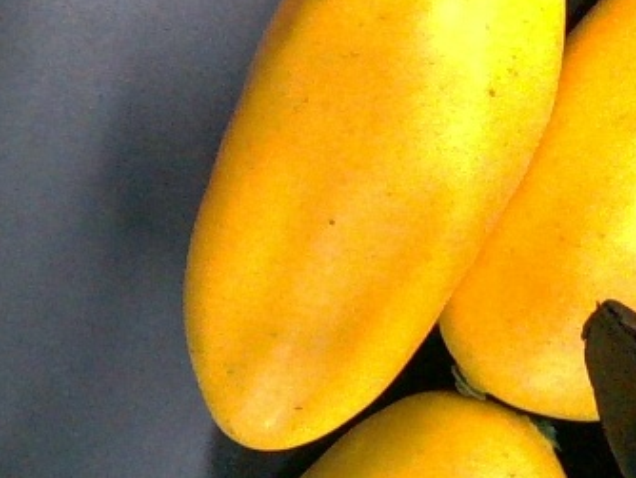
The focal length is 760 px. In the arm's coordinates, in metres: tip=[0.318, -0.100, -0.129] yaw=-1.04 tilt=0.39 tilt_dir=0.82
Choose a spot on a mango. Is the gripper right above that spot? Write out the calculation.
Mango: pixel (381, 147)
Where the gripper would land: (277, 261)
Gap right in the image ≈ 0.017 m
Gap up in the image ≈ 0.020 m
Image right, in the arm's axes = (cos(yaw), sin(yaw)) = (cos(-1.04), sin(-1.04)) = (0.506, -0.862)
Image up, in the arm's axes = (-sin(yaw), cos(yaw)) = (0.862, 0.506)
Move = gap right × image right + gap up × image up = 0.017 × (0.506, -0.862) + 0.020 × (0.862, 0.506) = (0.026, -0.005) m
Target = tip + move = (0.318, -0.100) + (0.026, -0.005) = (0.344, -0.105) m
Distance to move = √(0.026² + (-0.005)²) = 0.026 m
Lined up (within 0.02 m)? 0.026 ≥ 0.02, so no
